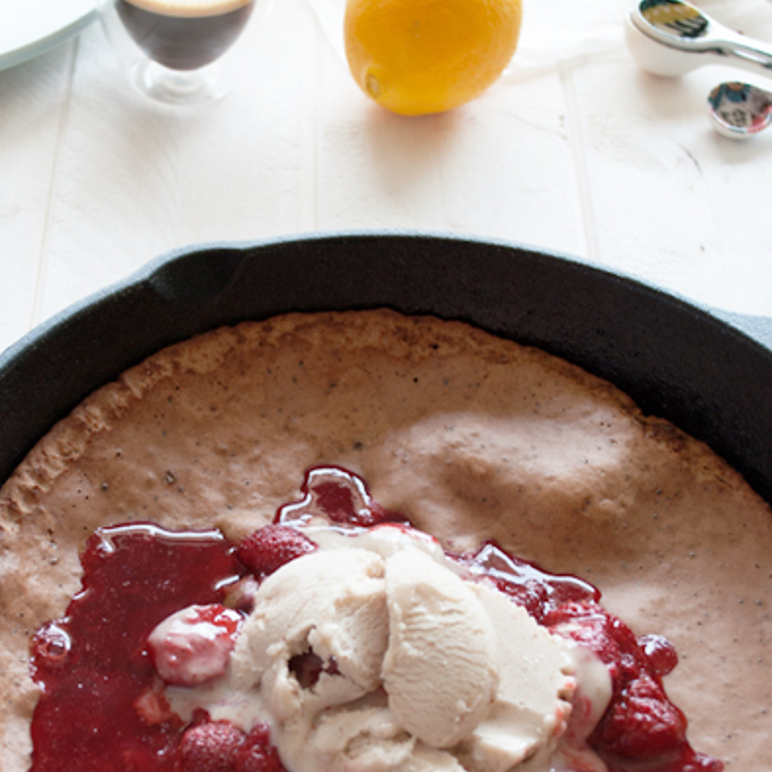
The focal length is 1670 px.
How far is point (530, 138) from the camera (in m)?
0.641
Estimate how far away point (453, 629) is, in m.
0.438
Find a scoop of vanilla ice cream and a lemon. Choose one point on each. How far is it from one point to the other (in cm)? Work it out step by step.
Scoop of vanilla ice cream: at (392, 678), depth ≈ 43.9 cm
Lemon: at (432, 18), depth ≈ 58.8 cm
Gap in the image plane ≈ 22.7 cm
Depth gap = 58.8 − 43.9 = 14.9 cm
Distance = √(gap in the image plane² + depth gap²) = √(22.7² + 14.9²) = 27.2 cm
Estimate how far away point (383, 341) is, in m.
0.525
